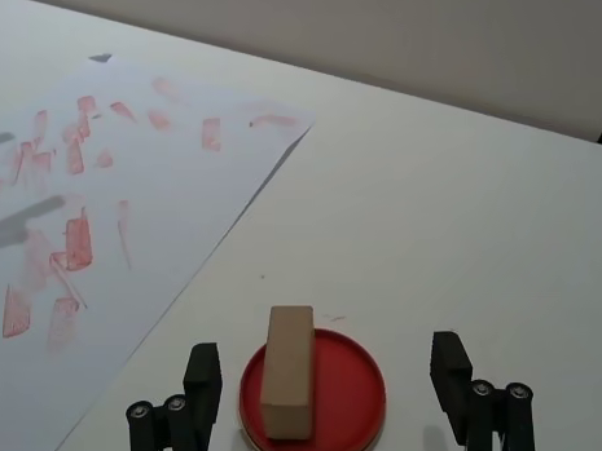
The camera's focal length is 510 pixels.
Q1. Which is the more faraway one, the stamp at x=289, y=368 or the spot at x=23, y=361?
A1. The spot at x=23, y=361 is deeper.

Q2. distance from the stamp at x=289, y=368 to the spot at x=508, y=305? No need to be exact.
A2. I'd say 143 mm.

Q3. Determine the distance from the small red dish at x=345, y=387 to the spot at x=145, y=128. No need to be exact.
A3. Around 245 mm, point to point.

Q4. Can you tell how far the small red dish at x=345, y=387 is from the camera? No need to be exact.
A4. Roughly 240 mm from the viewpoint.

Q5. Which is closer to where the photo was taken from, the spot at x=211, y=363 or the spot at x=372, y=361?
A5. The spot at x=211, y=363, by the look of it.

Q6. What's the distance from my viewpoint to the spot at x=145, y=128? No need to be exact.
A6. Maybe 380 mm.

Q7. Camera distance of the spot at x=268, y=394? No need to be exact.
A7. 202 mm from the camera.

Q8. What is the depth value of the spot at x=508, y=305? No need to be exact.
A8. 285 mm.

